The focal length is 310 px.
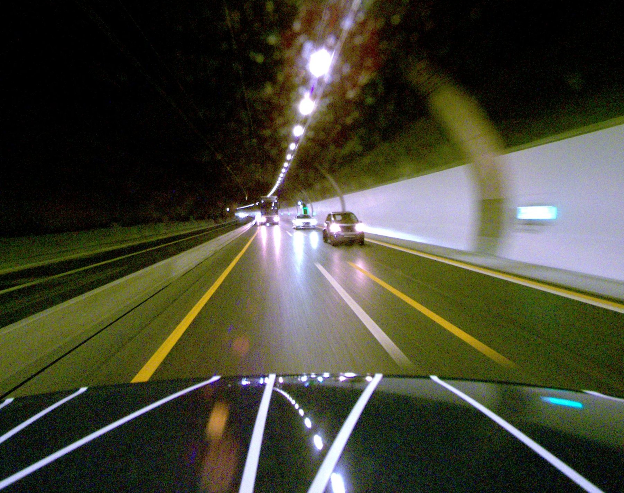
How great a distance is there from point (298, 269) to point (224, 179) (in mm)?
38464

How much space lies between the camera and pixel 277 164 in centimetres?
3922

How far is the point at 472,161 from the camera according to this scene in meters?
10.9

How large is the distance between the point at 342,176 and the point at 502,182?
16.8m

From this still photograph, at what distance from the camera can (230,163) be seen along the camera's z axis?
35444 millimetres

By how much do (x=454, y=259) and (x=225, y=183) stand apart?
4289 centimetres

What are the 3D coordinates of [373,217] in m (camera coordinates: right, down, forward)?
(4.07, -2.08, 22.22)

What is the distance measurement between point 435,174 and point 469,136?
3.08 m

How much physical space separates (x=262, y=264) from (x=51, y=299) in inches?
225

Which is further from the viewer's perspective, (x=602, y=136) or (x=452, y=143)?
(x=452, y=143)

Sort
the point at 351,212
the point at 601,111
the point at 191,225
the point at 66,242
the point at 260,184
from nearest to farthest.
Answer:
the point at 601,111, the point at 66,242, the point at 351,212, the point at 191,225, the point at 260,184

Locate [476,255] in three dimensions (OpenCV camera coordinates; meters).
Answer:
(5.22, 0.22, 10.99)

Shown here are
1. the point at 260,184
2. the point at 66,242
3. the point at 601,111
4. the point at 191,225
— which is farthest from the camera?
the point at 260,184

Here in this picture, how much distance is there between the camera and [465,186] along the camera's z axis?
11.8 meters

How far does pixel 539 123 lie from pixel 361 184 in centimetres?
1530

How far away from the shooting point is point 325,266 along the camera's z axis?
981 cm

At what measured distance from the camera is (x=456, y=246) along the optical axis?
12407mm

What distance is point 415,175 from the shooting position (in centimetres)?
1507

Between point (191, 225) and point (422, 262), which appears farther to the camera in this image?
point (191, 225)

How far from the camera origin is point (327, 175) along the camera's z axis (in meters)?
30.0

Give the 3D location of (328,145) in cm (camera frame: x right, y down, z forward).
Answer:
(103, -714, 2185)

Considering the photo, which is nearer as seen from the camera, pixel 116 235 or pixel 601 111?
pixel 601 111

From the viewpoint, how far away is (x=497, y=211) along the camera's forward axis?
34.1ft
